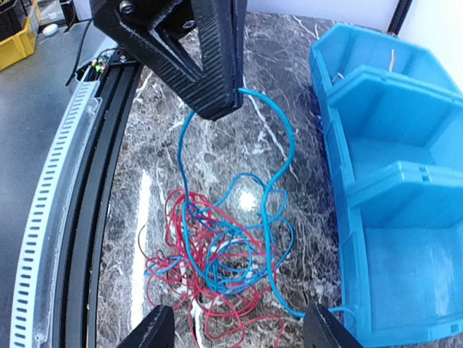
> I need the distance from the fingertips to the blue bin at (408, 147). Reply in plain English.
Around 41.7 cm, I'd say.
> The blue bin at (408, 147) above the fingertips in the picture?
Yes.
